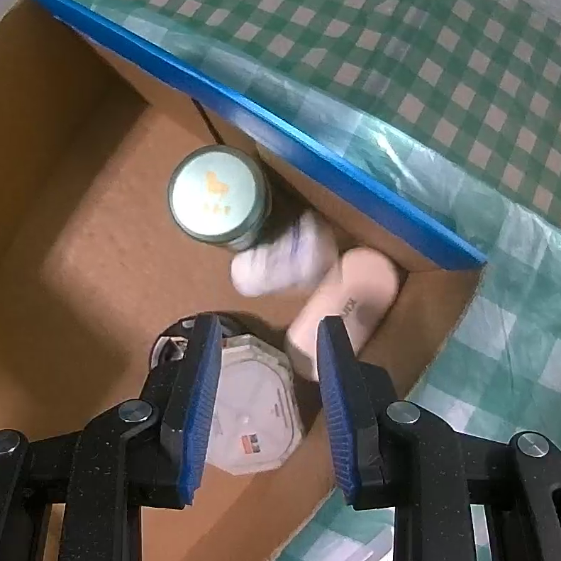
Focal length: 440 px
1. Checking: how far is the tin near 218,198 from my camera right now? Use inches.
7.1 in
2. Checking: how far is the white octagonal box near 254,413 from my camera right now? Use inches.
7.2 in
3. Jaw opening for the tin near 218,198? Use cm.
4.5 cm
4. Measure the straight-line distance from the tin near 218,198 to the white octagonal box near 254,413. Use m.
0.097 m
